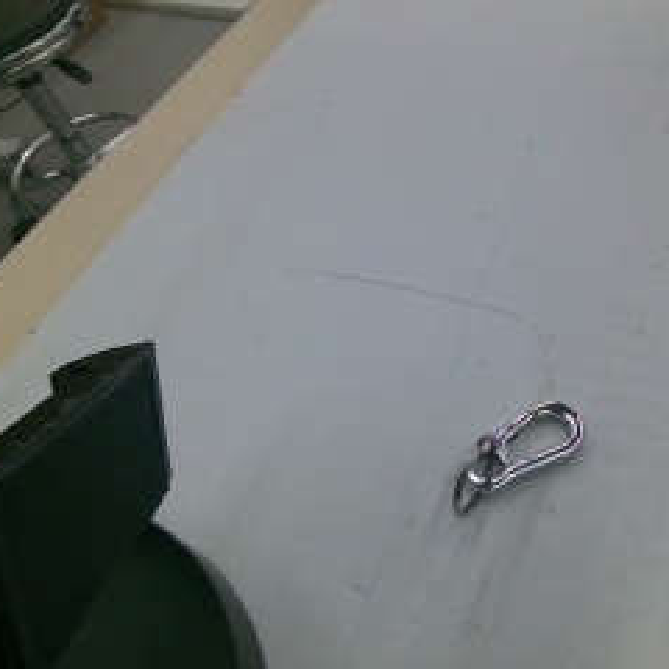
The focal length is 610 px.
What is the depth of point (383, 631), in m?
0.195
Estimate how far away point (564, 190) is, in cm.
30.4
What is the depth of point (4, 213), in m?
1.452
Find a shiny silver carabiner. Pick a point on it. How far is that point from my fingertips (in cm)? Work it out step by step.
Where the fingertips would meet: pixel (445, 374), depth ~ 11.4 cm
Shiny silver carabiner: pixel (489, 472), depth ~ 22.0 cm
Ahead = object depth - fingertip depth = 22.0 - 11.4 = 10.6 cm
Right of the fingertips ~ 2.5 cm
Down from the fingertips ~ 4.3 cm
Straight-line distance = sqrt(ahead**2 + right**2 + down**2) = sqrt(10.6**2 + 2.5**2 + 4.3**2) = 11.7 cm
